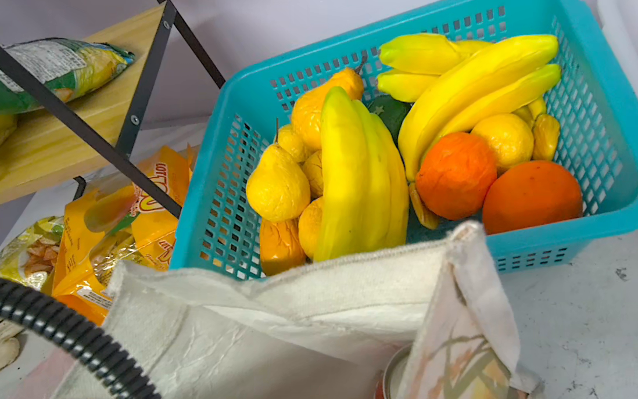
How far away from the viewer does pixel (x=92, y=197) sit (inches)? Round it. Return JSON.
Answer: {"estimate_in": 19}
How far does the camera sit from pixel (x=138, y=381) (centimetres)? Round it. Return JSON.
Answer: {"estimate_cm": 12}
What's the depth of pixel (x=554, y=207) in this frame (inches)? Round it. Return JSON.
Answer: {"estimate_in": 10}
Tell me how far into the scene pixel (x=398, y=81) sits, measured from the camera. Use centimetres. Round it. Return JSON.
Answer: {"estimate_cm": 38}
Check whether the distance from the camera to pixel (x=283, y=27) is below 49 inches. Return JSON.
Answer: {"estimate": true}
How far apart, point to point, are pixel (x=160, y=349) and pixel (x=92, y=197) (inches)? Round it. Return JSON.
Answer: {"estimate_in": 14}
